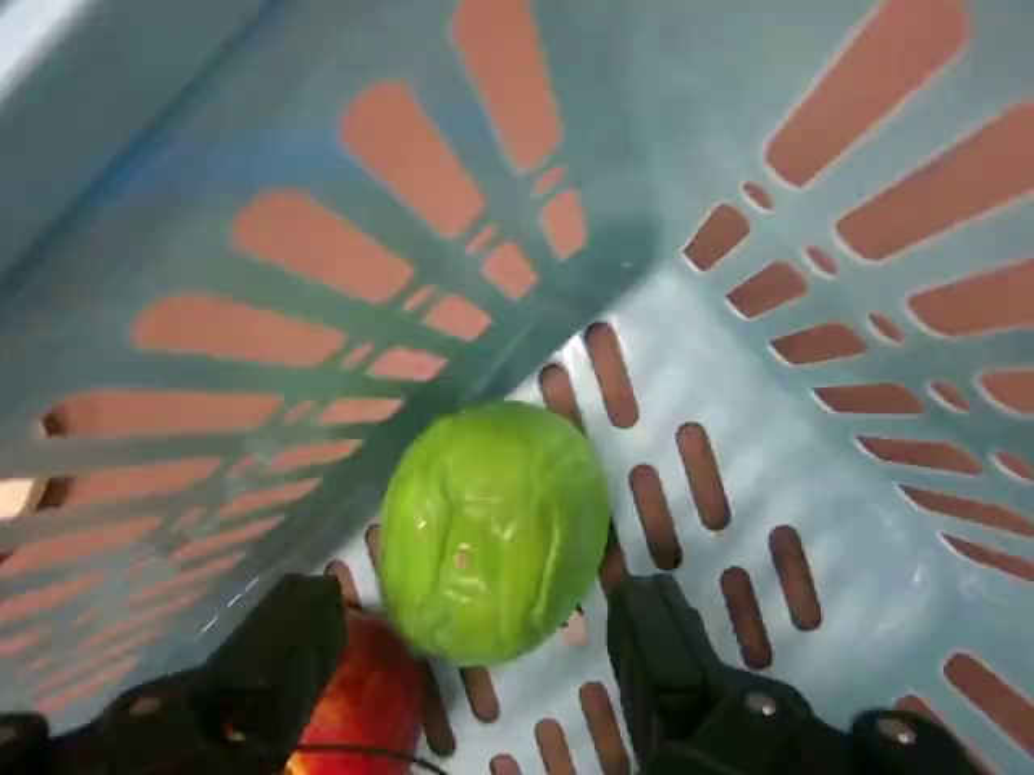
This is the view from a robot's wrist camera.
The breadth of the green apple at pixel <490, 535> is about 2.6 inches.
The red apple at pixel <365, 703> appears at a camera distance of 7.2 inches.
